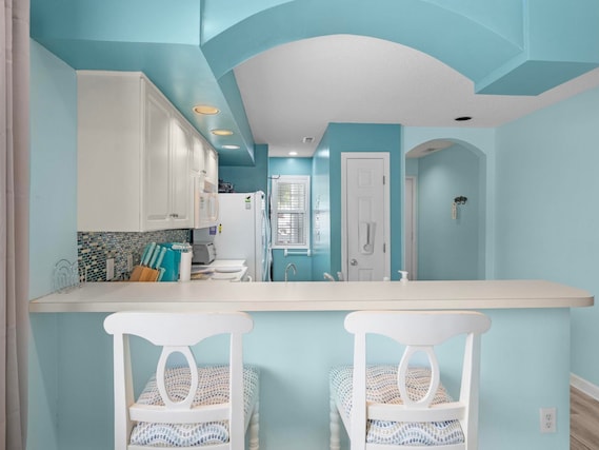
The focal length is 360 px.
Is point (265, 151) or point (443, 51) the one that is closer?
point (443, 51)

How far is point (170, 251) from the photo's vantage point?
251 cm

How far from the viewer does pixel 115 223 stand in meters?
1.80

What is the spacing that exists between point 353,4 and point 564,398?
1991 mm

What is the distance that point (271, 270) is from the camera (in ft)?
18.4

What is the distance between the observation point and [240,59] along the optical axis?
170cm

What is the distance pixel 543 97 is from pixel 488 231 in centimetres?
165

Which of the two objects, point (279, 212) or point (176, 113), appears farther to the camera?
point (279, 212)

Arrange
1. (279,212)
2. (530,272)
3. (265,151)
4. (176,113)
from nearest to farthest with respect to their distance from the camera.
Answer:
(176,113), (530,272), (265,151), (279,212)

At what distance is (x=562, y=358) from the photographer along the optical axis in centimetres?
170

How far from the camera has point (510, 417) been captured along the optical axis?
1.69 m

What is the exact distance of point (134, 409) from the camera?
3.59 ft

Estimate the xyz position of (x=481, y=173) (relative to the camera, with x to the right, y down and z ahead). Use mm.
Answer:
(2207, -627, 4437)

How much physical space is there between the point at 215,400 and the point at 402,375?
62 cm

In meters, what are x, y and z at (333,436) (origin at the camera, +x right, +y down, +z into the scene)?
(0.13, 0.85, 1.46)

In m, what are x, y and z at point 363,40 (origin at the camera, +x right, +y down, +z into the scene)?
(0.38, -1.10, 2.17)

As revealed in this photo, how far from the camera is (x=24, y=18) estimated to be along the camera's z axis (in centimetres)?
110

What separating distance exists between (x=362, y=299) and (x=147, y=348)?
0.97 metres

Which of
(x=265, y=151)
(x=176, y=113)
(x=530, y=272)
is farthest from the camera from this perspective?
(x=265, y=151)

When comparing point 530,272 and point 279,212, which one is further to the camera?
point 279,212

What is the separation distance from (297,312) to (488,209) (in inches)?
141

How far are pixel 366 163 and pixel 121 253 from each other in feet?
8.96

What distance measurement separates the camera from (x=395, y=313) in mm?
1063
